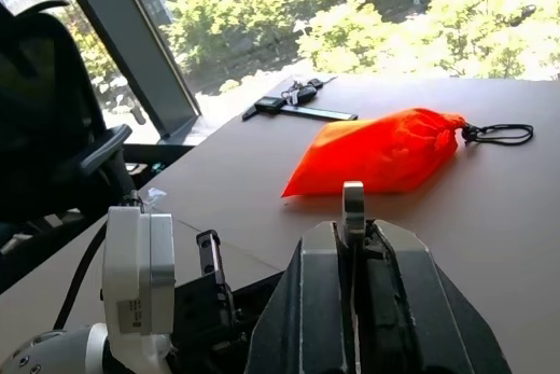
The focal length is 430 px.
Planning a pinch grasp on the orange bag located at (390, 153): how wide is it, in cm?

7.9 cm.

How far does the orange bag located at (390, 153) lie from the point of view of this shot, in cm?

45.0 cm.

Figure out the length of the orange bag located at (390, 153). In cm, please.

18.3 cm.

